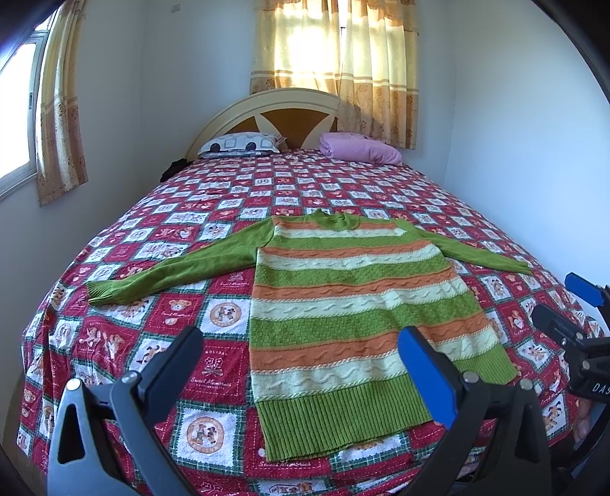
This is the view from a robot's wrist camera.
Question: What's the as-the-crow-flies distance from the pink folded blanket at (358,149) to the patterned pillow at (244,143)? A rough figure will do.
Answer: ~0.8 metres

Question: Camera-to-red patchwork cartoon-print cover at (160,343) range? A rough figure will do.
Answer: ~0.3 metres

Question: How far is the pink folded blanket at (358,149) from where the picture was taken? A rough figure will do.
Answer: ~1.4 metres

